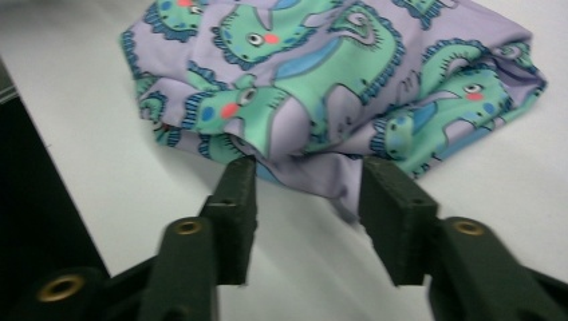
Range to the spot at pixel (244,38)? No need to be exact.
6 inches
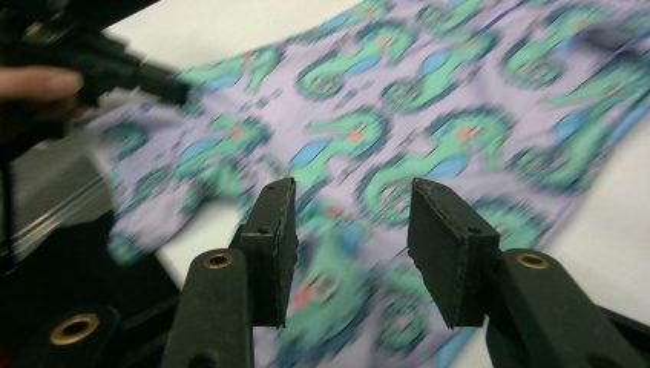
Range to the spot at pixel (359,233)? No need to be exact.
8 inches
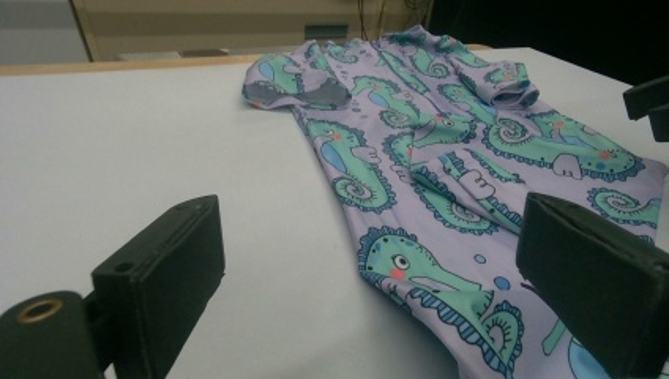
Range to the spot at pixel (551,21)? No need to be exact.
44 inches
